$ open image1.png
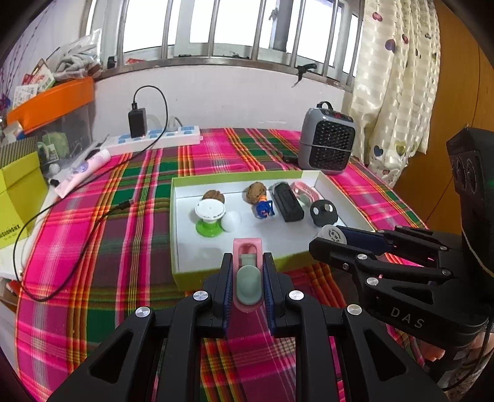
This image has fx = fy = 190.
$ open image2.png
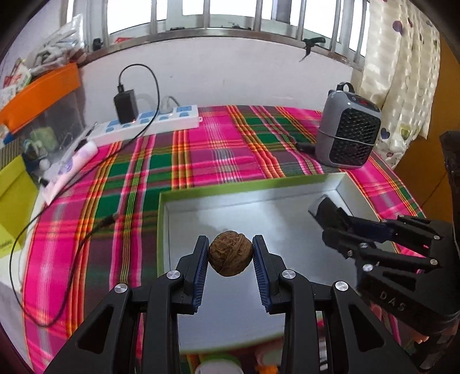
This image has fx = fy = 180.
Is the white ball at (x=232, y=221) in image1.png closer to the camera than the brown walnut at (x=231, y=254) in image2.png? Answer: No.
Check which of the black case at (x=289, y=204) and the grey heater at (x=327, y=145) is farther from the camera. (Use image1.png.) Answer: grey heater
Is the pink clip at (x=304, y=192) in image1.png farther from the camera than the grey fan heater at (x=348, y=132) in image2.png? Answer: Yes.
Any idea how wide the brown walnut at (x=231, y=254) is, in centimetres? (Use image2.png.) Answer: 2.7
